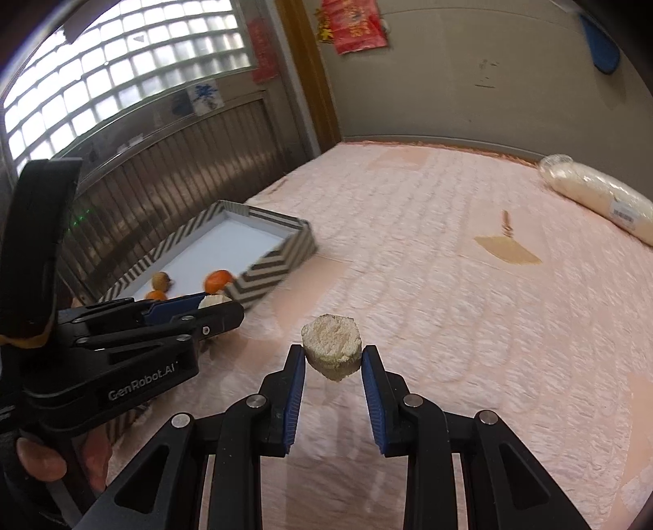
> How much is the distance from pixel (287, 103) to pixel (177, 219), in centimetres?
45.0 centimetres.
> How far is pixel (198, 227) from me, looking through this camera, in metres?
0.357 metres.
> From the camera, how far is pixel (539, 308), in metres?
0.151 metres.
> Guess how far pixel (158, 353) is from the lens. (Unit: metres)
0.086 metres.
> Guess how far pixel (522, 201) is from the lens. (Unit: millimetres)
255 millimetres.
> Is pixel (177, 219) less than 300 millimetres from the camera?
No.
